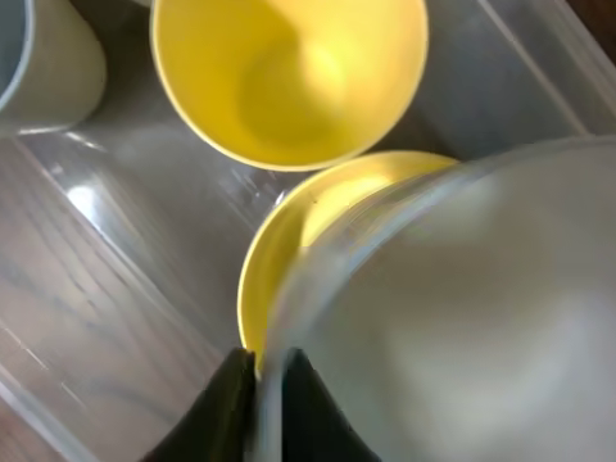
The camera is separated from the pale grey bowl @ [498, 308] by 14.2 centimeters.
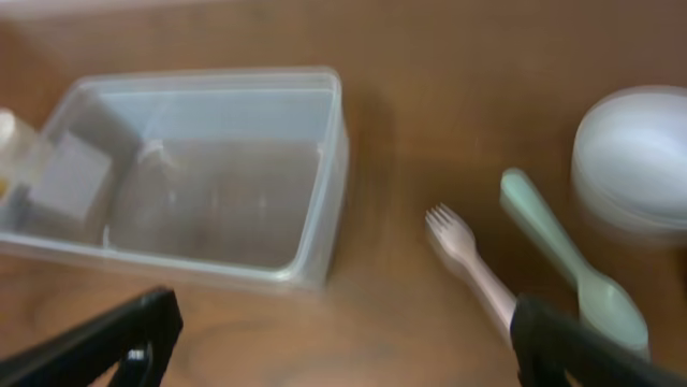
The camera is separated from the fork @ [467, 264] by 30.0 centimeters.
